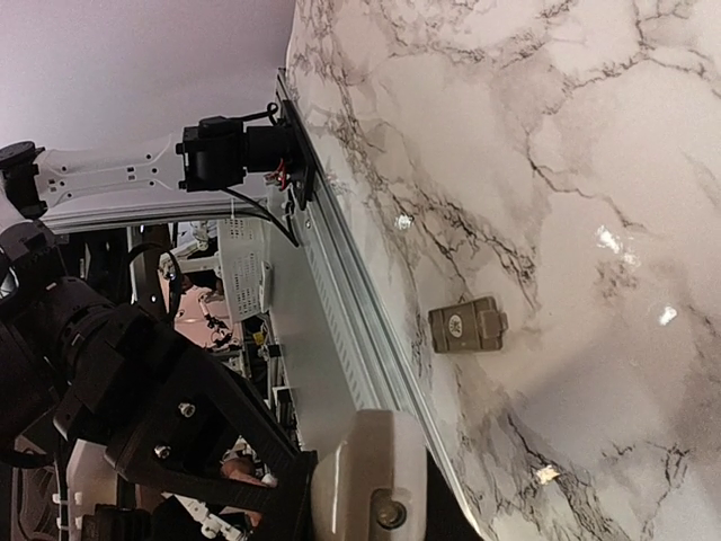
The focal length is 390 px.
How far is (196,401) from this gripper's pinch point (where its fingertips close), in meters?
0.080

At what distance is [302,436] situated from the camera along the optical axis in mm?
657

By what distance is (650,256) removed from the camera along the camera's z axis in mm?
87

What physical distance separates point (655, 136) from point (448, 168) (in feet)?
0.356

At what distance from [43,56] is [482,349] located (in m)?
0.727

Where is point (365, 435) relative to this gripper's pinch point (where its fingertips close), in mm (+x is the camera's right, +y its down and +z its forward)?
(0, -21, -29)

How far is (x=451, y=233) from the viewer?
18.6 cm

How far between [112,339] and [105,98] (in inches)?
23.67

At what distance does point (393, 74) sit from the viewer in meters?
0.225

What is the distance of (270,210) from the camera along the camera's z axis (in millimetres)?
745

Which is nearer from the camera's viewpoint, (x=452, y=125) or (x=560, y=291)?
(x=560, y=291)

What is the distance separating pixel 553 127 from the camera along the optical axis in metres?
0.117

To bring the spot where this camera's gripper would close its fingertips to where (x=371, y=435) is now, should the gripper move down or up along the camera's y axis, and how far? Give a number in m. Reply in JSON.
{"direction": "up", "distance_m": 0.021}

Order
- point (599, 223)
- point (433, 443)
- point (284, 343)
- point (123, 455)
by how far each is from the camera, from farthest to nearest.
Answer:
point (284, 343), point (433, 443), point (123, 455), point (599, 223)

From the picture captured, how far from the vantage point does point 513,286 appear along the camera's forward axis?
0.147 meters

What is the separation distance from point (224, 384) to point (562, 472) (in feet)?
0.448

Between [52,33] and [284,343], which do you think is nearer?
[52,33]

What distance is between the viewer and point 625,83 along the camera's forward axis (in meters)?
0.086

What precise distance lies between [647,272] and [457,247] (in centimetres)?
10.0

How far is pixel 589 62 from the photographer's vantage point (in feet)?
0.314

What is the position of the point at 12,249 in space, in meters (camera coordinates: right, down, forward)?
(-0.212, -0.011, 0.178)

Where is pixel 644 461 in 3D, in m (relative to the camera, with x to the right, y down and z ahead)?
(0.090, 0.060, 0.085)

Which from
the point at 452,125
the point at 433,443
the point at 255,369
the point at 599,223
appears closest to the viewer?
the point at 599,223

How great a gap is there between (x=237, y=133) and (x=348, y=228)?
0.711 ft

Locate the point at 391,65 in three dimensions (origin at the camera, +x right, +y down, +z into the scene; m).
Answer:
(0.026, -0.129, 0.226)

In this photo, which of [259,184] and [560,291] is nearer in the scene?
[560,291]

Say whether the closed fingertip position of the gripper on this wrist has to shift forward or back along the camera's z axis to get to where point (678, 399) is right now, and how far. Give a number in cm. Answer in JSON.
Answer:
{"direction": "back", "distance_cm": 1.7}
